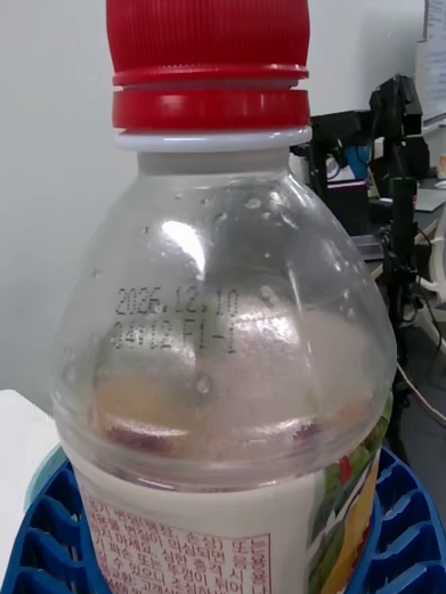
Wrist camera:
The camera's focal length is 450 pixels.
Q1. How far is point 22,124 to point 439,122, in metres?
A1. 2.786

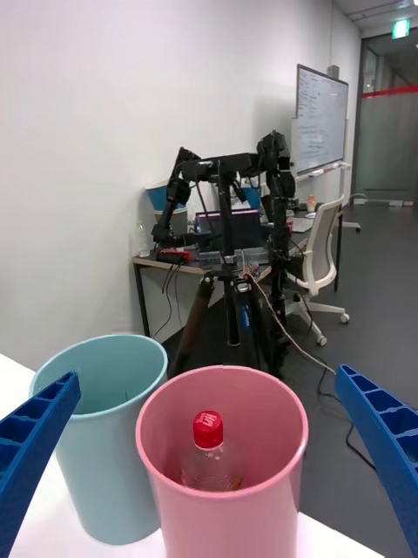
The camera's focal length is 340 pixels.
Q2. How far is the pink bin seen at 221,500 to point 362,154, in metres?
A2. 6.750

